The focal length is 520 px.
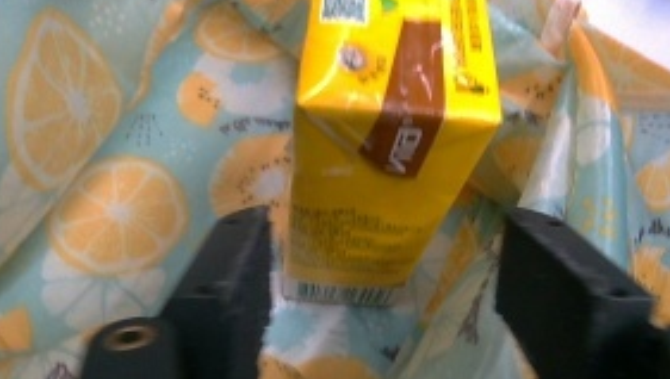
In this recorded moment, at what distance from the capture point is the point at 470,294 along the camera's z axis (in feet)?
0.443

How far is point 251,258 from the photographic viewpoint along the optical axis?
3.31 inches

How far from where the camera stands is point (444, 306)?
0.161 meters

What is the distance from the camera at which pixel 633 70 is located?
0.564 ft

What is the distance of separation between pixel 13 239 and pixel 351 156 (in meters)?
0.095

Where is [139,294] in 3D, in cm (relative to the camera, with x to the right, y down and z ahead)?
(-6.9, 3.7, 18.2)

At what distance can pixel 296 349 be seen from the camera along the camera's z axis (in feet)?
0.573

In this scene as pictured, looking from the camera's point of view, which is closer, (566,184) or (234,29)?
(566,184)

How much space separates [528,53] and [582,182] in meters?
0.058

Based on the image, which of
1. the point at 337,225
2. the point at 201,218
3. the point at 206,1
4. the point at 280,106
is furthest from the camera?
the point at 206,1

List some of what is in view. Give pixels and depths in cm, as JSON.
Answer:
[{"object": "yellow carton", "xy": [389, 108], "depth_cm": 9.7}, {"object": "lemon-print cloth", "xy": [77, 168], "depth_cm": 15.4}]

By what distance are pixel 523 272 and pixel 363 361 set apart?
0.103 m

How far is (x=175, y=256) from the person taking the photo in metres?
0.190

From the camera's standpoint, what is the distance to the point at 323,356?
175mm

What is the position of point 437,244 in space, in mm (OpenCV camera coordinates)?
(40, 22, 202)

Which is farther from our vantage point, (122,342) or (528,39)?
(528,39)

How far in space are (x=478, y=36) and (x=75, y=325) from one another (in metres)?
0.156

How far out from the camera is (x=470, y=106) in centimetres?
9.9
